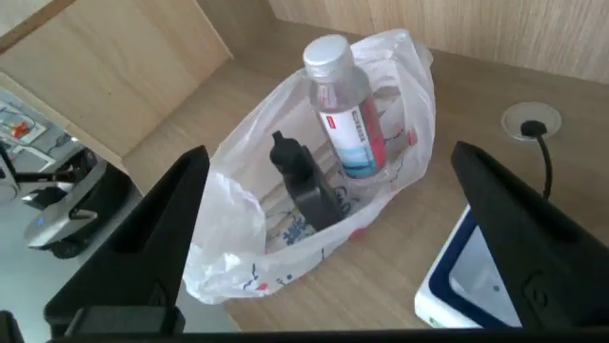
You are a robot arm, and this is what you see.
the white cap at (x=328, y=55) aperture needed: 1.6 in
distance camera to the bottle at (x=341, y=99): 11.4 in
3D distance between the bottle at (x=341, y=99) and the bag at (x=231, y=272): 7.9 in
